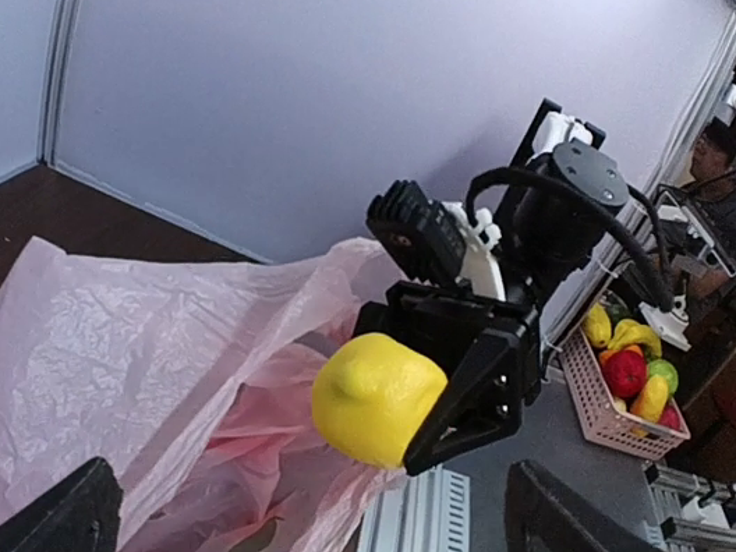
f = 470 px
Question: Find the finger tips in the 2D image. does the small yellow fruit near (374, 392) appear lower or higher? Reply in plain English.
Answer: In the 2D image, the small yellow fruit near (374, 392) appears higher than the finger tips.

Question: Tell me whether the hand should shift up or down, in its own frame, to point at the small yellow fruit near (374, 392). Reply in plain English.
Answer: In gripper coordinates, pointing straight at the small yellow fruit near (374, 392) requires the gripper to move down.

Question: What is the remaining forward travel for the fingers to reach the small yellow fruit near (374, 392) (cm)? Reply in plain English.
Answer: The forward offset of the small yellow fruit near (374, 392) from the gripper's fingertips along the tool axis is 8.9 cm.

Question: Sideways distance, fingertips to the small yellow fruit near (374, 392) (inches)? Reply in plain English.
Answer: The left/right displacement of the small yellow fruit near (374, 392) relative to the tool tip is 1.1 in to the right.

